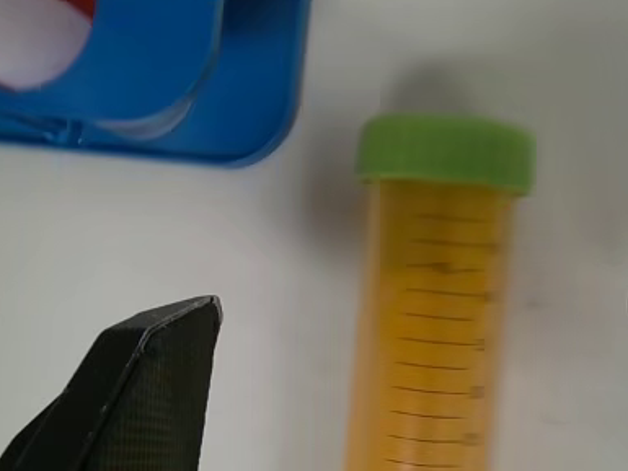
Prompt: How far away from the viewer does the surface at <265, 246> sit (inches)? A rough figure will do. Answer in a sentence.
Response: The camera is separated from the surface at <265, 246> by 6 in.

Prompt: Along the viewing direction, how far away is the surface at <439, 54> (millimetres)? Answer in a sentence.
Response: The range from the camera to the surface at <439, 54> is 140 mm.

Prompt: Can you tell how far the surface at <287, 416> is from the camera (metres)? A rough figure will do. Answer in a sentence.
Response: The estimated depth of the surface at <287, 416> from the camera is 0.15 m.

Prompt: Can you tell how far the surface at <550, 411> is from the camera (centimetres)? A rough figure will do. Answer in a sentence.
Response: The surface at <550, 411> appears at a camera distance of 13 cm.

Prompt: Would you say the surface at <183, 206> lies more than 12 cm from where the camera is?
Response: yes

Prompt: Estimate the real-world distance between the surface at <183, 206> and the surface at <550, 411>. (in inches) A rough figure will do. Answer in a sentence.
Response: Going straight from the surface at <183, 206> to the surface at <550, 411> covers 4 in.

